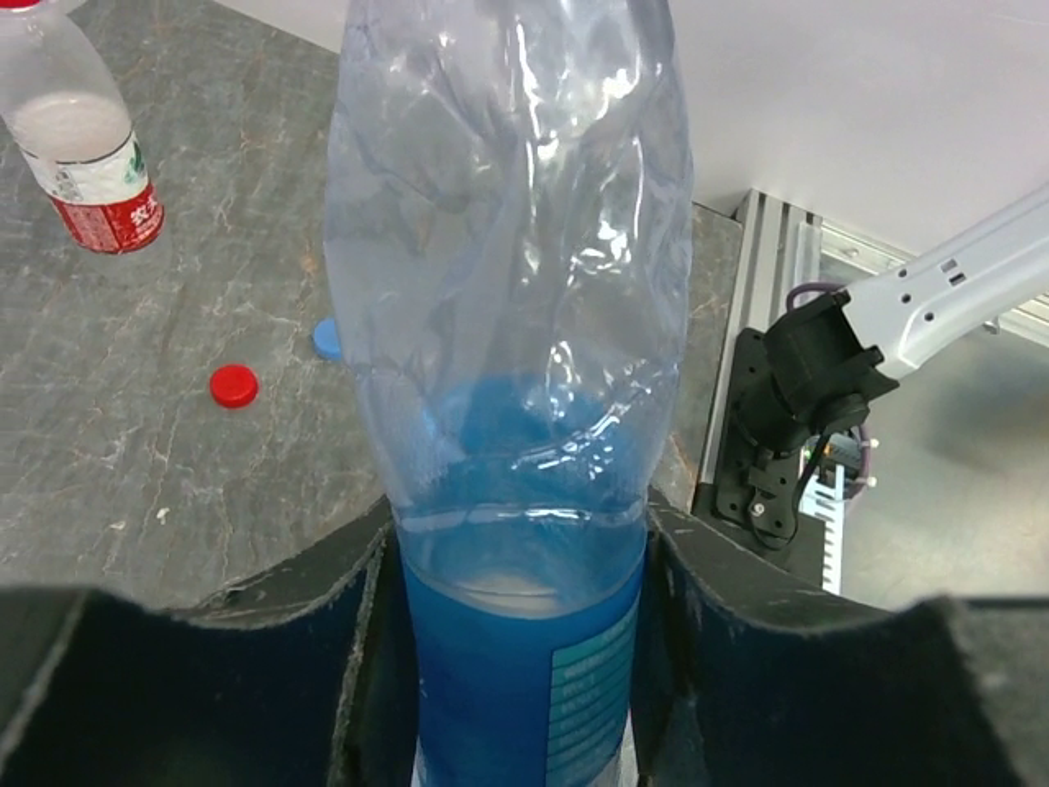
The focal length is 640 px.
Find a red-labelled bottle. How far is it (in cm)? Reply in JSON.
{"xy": [63, 110], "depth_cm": 36.6}
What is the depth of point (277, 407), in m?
0.472
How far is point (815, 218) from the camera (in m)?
0.733
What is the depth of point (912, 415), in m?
0.620
